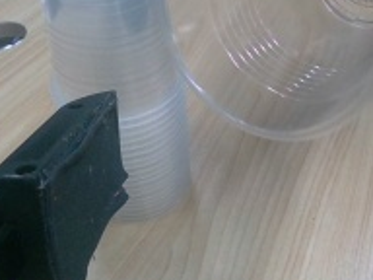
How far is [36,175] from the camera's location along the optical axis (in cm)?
6.9

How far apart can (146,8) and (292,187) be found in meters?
0.165

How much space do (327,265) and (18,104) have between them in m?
0.266

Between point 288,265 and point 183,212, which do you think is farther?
point 183,212

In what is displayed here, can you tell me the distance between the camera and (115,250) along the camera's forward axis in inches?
10.42

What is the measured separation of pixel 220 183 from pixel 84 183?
215 mm

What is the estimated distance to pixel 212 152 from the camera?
1.023ft

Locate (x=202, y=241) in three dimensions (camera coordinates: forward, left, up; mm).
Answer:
(265, -11, -62)

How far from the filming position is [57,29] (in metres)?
0.188

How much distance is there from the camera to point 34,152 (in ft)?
0.252

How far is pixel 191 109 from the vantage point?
344 mm

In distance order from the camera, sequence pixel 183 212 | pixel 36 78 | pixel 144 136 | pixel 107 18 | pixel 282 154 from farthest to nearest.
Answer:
pixel 36 78
pixel 282 154
pixel 183 212
pixel 144 136
pixel 107 18

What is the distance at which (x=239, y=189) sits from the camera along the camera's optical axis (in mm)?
289

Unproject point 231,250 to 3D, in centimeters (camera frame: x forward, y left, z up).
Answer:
(26.0, -2.8, -6.6)

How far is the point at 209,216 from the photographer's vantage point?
27.6cm

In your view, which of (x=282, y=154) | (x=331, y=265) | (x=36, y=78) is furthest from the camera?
(x=36, y=78)

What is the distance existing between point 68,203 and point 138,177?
0.165 metres

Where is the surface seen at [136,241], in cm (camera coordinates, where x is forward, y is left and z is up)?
(26.8, 2.9, -6.2)

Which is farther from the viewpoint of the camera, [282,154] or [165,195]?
[282,154]

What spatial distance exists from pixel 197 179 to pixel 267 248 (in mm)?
68

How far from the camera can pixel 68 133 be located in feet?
0.271

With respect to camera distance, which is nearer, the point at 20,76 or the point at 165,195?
the point at 165,195

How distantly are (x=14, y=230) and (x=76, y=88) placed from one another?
13.8 centimetres
